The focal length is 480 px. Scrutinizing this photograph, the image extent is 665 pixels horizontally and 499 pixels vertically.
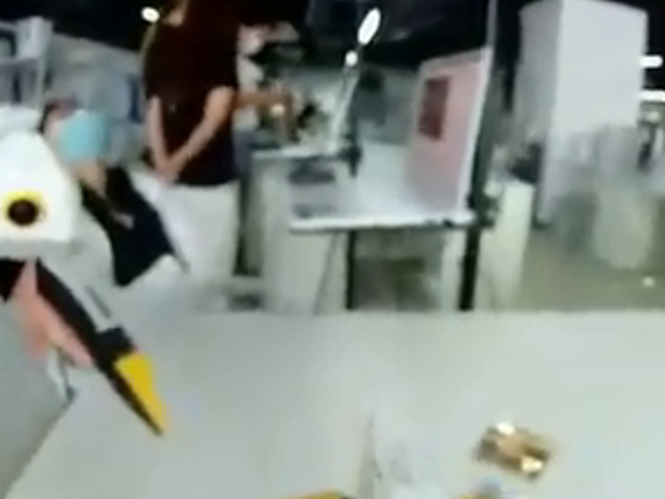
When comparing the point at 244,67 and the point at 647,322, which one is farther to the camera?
the point at 244,67

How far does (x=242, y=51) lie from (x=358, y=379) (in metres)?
1.386

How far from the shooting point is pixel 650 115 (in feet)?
13.269

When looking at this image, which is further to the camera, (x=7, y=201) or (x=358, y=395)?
(x=358, y=395)

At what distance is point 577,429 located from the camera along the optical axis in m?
0.402

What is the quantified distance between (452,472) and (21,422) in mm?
398

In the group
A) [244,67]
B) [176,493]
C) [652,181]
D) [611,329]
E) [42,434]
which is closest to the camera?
[176,493]

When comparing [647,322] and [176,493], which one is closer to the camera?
[176,493]

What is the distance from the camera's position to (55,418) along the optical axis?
40.3cm

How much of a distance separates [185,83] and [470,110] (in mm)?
1115

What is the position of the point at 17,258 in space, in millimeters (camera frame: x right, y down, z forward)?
(-213, 2, 274)

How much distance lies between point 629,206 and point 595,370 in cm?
322.6

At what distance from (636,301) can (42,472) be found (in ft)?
10.279

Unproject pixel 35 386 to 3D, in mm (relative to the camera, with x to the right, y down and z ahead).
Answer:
(-307, 130, 410)

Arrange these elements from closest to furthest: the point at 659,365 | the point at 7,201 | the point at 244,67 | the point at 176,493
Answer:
the point at 7,201 → the point at 176,493 → the point at 659,365 → the point at 244,67

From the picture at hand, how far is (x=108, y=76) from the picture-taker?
5.216 meters

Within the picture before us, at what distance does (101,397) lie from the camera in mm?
444

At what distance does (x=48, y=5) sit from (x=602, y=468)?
20.416 feet

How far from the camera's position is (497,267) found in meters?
2.042

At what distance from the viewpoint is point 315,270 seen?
6.020 ft

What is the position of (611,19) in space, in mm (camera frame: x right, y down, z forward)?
(2496, -2217, 3589)

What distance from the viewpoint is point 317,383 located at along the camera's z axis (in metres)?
0.494

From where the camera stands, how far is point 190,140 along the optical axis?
4.828 feet
